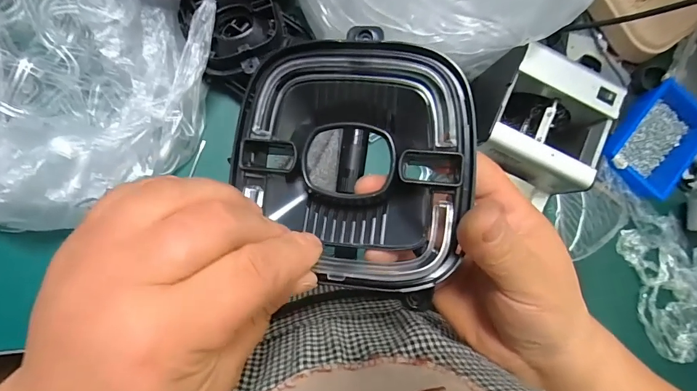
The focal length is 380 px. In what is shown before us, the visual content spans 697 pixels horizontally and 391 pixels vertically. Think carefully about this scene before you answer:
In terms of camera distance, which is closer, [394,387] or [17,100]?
[394,387]

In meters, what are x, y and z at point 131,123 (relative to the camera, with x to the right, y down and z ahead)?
(-0.239, -0.080, 0.422)

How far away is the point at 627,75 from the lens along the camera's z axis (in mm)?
563

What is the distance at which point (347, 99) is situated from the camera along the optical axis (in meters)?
0.195

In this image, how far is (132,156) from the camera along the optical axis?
0.429 m

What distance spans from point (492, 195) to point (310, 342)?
13.6 cm

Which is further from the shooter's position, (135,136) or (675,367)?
(675,367)

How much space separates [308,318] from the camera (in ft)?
0.838

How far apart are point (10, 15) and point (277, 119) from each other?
1.604 feet

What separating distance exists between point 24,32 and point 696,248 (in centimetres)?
96.3

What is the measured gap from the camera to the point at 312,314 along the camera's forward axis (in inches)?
10.21

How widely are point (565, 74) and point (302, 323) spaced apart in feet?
1.214

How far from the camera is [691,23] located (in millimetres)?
533

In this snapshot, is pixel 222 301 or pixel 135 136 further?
pixel 135 136

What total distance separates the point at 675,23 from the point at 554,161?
0.336 metres

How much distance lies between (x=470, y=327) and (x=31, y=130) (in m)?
0.436

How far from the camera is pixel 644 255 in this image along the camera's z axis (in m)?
0.553

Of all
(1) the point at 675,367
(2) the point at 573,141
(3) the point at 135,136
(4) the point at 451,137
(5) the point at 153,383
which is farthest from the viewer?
(1) the point at 675,367

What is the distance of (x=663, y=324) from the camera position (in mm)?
550

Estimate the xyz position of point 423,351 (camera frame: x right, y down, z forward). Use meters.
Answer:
(0.041, 0.086, 0.211)

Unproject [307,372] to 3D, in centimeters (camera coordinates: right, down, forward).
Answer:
(-2.2, 9.4, 20.2)

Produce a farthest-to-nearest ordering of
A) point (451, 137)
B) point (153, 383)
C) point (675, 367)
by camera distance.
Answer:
point (675, 367), point (451, 137), point (153, 383)

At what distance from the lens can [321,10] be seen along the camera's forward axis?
40.9cm
